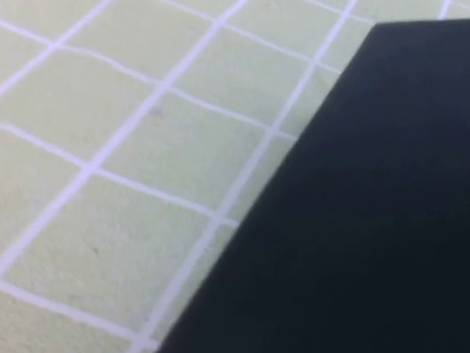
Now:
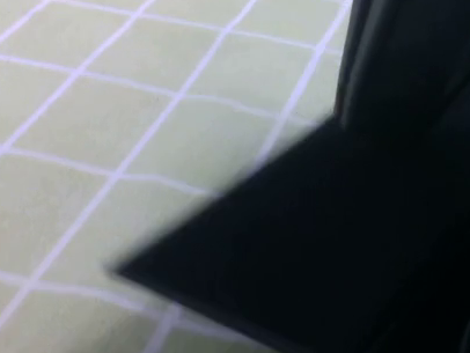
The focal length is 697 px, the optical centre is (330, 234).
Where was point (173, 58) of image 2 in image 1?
[58, 5]
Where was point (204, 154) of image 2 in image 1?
[69, 111]
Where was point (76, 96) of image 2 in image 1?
out of view
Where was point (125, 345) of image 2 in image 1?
out of view
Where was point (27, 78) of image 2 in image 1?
out of view
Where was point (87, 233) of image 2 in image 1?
out of view
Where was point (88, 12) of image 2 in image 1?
out of view
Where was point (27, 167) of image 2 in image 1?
out of view
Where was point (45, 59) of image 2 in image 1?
out of view
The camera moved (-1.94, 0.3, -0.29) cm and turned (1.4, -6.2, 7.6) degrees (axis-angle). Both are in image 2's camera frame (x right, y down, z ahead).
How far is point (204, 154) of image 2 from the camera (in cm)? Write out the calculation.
In image 1: (69, 111)
Lens distortion: small
Without the rotation = (69, 111) rotated by (-1.4, 6.2, -7.6) degrees = (140, 162)
Shift in x = 140 - 204 = -64 px
Pixels from centre = 140 - 330 = -190 px
Depth = (focal length * move right - pixels from centre * move ahead) / shift = (697 * (-1.94) - (-190) * (-0.29)) / (-64) = (-1352.18 - 55.1) / (-64) = -1407.28 / (-64) = 22.0 cm
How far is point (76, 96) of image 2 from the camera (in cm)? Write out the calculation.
In image 1: out of view, so can't triangulate
Depth by eye ~ 24.7 cm
